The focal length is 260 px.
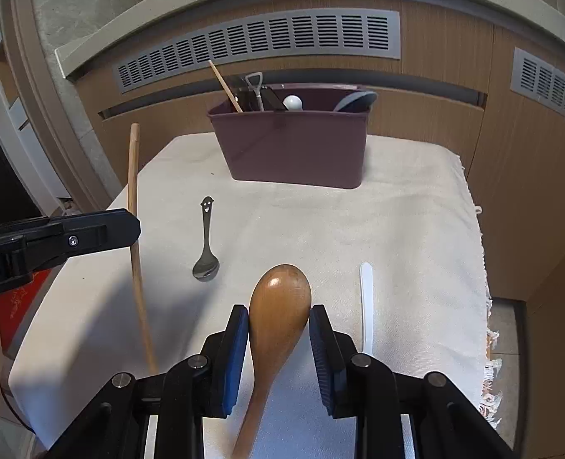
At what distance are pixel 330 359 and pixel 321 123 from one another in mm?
224

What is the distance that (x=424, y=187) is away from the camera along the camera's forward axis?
0.922 feet

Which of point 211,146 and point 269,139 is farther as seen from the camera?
point 211,146

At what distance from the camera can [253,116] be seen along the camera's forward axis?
257 millimetres

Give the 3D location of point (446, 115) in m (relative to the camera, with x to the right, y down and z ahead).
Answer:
(0.257, -0.184, 0.316)

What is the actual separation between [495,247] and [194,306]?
614 mm

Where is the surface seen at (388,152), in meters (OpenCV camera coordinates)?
(0.157, -0.116, 0.349)

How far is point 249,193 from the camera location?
1.049 feet

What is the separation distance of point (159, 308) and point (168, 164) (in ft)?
0.97

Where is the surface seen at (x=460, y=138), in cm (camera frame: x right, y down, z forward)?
(29.3, -15.5, 33.0)

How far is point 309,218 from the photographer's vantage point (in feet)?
0.90

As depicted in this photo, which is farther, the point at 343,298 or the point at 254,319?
the point at 343,298

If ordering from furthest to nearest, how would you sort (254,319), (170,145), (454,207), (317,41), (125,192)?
(170,145), (125,192), (317,41), (454,207), (254,319)

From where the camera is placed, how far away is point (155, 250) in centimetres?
27.6

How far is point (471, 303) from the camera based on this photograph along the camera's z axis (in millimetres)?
174

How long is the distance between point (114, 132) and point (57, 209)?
124.0cm

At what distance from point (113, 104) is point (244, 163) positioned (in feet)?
1.52

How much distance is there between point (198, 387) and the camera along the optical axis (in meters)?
0.07

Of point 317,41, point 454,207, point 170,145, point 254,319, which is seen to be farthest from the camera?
point 170,145

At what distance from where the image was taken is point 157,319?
0.694 feet

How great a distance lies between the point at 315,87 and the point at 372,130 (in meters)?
0.15

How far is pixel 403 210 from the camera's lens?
0.26m
